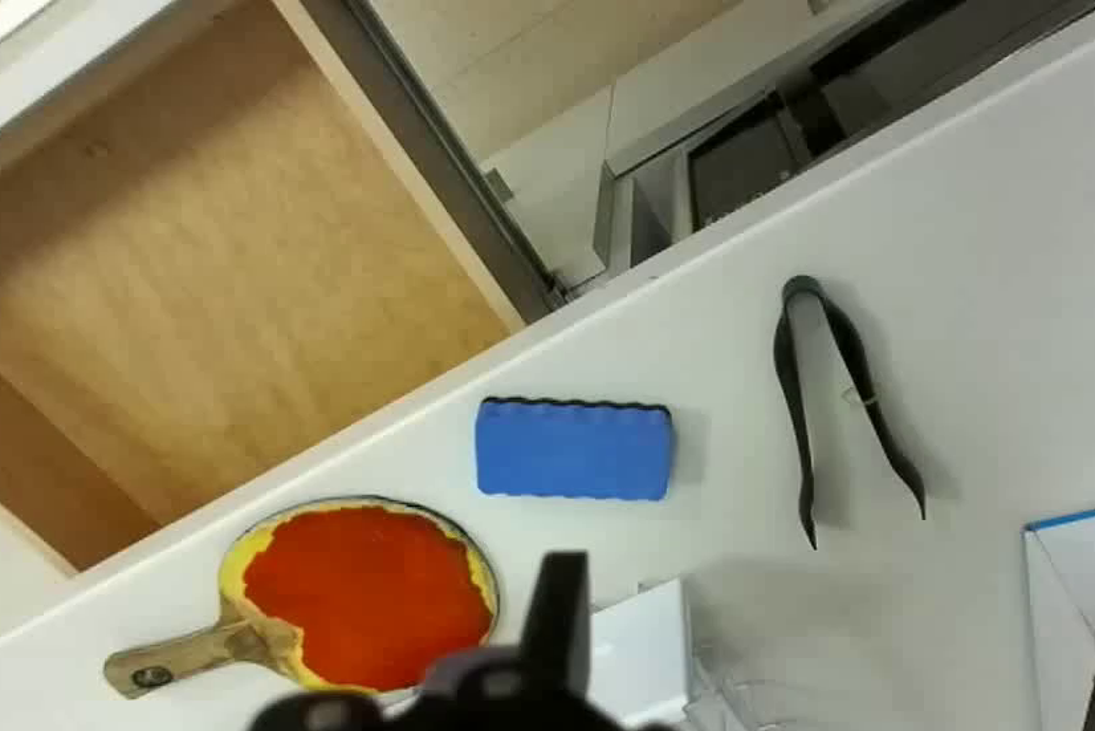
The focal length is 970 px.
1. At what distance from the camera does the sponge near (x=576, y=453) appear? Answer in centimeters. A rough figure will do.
Close to 53 cm.
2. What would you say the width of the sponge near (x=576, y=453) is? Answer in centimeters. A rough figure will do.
5 cm or so.
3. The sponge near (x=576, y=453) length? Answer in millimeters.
I'd put the sponge near (x=576, y=453) at 108 mm.
